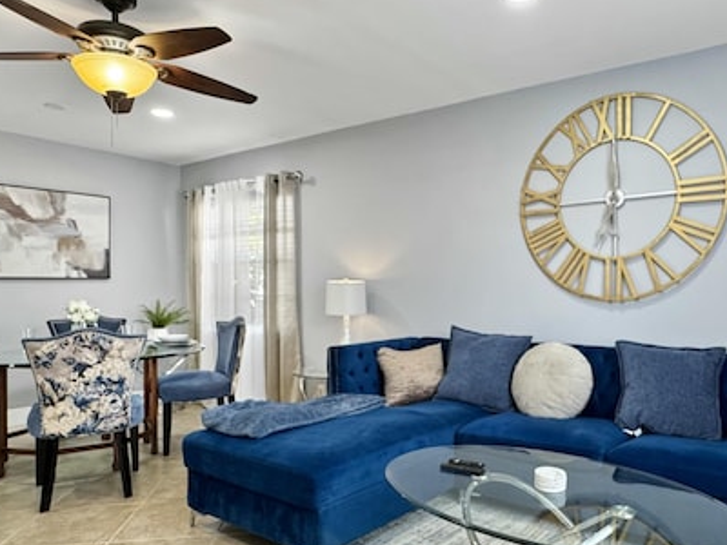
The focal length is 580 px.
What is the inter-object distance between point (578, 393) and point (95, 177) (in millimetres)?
4853

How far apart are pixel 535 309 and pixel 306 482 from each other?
2.03m

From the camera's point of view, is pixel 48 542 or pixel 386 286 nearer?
pixel 48 542

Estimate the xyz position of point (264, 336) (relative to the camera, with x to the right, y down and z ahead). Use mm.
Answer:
(-879, 599, 5455)

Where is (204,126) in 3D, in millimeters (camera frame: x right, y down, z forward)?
(-1259, -1174, 5021)

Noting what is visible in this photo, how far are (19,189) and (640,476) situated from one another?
5330 millimetres

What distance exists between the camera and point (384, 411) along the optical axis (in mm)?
3263

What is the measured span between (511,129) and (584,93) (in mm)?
537

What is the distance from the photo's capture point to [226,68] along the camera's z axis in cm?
368

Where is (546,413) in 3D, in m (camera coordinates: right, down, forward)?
(1.04, 0.80, 3.15)

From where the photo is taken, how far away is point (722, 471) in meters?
2.20

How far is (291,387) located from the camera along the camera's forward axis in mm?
5201

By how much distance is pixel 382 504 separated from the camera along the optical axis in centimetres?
263

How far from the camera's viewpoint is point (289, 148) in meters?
5.46

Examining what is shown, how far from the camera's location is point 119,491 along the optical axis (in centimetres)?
360

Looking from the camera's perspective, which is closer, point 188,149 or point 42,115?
point 42,115

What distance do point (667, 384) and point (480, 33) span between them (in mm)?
2045

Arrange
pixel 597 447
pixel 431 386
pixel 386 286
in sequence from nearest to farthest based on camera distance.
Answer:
pixel 597 447 → pixel 431 386 → pixel 386 286

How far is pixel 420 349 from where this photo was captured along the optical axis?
3.96 metres

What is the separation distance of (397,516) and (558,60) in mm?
2656

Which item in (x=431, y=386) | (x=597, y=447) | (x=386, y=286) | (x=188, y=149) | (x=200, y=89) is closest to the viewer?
(x=597, y=447)

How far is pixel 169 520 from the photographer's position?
3.11m

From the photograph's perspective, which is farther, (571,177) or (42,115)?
(42,115)
